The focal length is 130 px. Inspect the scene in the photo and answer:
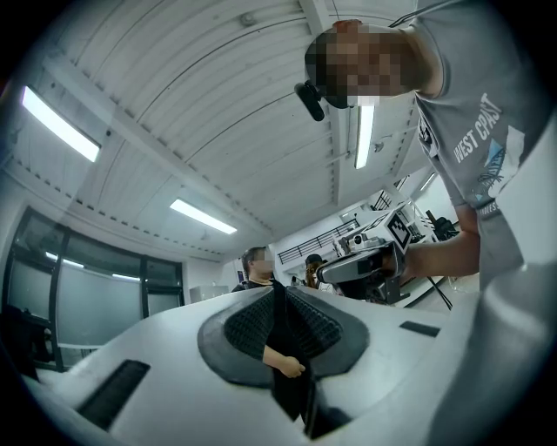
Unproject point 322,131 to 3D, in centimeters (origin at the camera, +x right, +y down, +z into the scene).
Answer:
(58.5, -127.2, 157.2)

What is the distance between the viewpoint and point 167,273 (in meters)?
2.521

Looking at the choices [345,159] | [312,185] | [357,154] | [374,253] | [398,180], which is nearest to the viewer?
[374,253]

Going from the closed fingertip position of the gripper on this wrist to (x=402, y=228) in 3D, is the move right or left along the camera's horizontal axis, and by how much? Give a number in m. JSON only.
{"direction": "right", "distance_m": 0.210}

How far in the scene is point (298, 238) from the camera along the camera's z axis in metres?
5.539

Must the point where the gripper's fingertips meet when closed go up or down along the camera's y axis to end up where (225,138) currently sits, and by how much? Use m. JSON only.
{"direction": "up", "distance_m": 1.033}

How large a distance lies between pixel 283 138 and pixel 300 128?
25.7cm

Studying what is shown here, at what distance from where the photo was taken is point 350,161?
2182 millimetres

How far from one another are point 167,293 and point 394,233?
370.9 cm

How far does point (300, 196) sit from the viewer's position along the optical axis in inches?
107.61

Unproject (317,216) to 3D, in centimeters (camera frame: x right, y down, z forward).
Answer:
(96.8, -18.3, 337.9)

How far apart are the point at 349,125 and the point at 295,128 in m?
0.752

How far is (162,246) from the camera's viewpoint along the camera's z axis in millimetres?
2272

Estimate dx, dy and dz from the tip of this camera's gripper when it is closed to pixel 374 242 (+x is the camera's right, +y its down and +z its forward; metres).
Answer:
(0.158, -0.020, 0.093)

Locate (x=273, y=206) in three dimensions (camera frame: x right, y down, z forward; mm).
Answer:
(-140, -351, 2768)

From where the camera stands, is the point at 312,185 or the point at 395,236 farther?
the point at 312,185

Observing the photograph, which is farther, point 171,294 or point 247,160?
point 171,294

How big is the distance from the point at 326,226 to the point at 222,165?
508.1cm

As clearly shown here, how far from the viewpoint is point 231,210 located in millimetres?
2091

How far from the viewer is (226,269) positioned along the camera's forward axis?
160.33 inches

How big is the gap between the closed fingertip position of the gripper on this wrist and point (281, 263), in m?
6.003

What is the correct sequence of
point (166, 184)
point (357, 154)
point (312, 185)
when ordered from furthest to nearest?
point (312, 185) → point (357, 154) → point (166, 184)

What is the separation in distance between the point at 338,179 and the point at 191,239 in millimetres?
3482

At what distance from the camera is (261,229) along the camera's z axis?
3017 mm

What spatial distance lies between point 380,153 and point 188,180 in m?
3.456

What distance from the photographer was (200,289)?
2.356 m

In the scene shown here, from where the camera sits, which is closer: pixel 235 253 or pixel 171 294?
pixel 171 294
